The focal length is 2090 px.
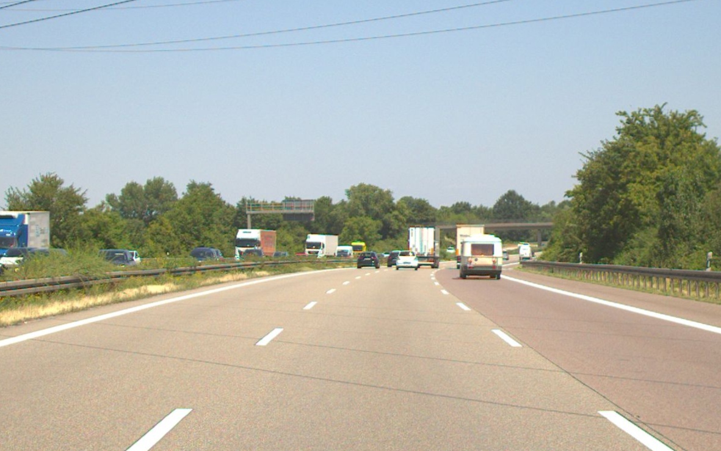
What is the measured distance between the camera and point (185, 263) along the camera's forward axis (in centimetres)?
7706

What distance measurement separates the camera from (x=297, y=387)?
2192cm

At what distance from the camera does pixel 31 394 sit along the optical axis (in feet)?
68.6

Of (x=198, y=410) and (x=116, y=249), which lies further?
(x=116, y=249)

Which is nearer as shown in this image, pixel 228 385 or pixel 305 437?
pixel 305 437

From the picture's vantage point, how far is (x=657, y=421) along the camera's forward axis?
58.1ft

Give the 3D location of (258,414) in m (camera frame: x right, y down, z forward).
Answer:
(-0.89, 1.65, 18.33)

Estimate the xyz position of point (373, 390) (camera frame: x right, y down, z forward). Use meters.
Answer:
(0.13, 1.67, 21.34)

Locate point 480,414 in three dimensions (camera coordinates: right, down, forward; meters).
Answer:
(1.07, 1.66, 18.54)

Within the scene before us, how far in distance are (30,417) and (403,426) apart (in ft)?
10.9

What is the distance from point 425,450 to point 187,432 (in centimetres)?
229

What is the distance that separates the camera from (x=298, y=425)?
17.4 meters

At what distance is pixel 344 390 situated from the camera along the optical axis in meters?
21.3

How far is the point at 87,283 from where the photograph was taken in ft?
176

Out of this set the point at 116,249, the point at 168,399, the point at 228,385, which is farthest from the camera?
the point at 116,249

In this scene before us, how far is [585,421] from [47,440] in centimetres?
469

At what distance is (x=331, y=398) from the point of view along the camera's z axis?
20.2 meters

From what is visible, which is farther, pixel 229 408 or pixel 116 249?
pixel 116 249

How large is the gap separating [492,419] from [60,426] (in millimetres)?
3715

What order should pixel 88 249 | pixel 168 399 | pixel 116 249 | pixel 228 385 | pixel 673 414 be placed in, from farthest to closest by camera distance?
pixel 116 249 → pixel 88 249 → pixel 228 385 → pixel 168 399 → pixel 673 414

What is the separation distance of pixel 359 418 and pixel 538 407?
83.8 inches

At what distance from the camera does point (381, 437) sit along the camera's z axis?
53.4ft

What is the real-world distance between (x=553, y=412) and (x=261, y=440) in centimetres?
369
